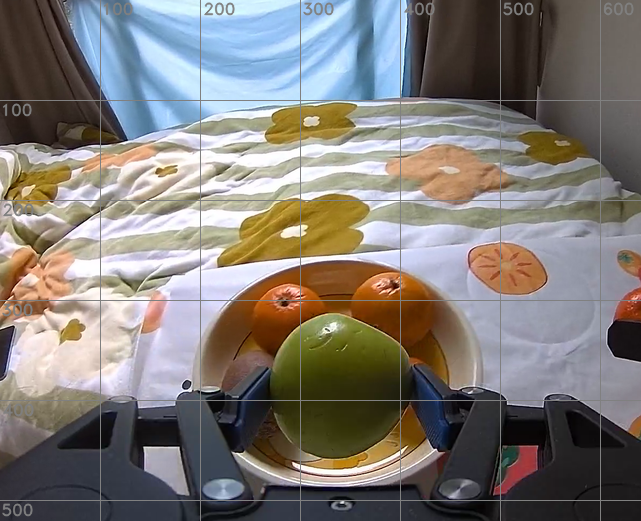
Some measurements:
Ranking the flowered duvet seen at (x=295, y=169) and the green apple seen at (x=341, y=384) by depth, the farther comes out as the flowered duvet.
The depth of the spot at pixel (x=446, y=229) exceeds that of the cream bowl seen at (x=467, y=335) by 17.8 inches.
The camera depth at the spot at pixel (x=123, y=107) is 56.0 inches.
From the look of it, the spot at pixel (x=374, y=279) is 11.6 inches from the camera.
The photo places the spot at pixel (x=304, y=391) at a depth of 4.9 inches.
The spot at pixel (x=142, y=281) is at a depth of 27.7 inches.
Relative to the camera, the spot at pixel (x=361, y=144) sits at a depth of 40.3 inches.
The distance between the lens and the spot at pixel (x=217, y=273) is 16.0 inches.
